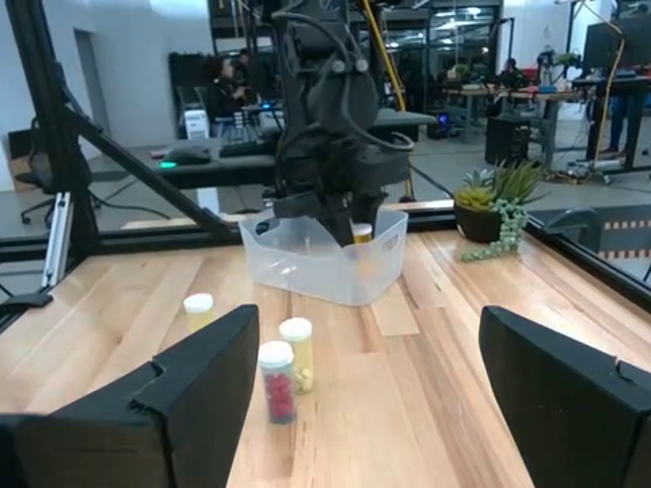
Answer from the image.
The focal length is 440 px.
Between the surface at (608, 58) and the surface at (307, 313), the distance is 13.4 feet.
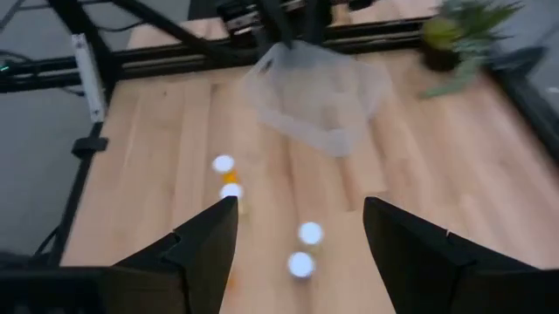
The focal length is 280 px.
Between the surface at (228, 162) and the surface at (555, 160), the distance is 1.6 feet.
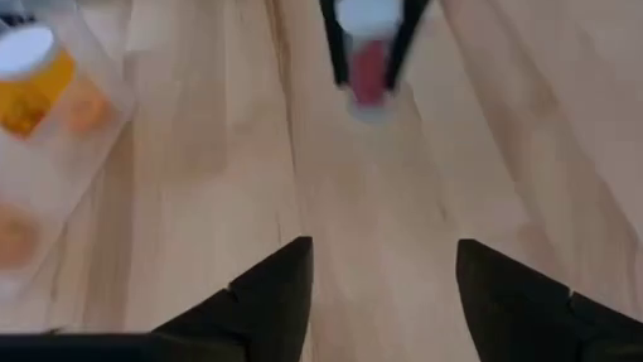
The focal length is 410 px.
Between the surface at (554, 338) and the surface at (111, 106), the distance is 1.1 feet.
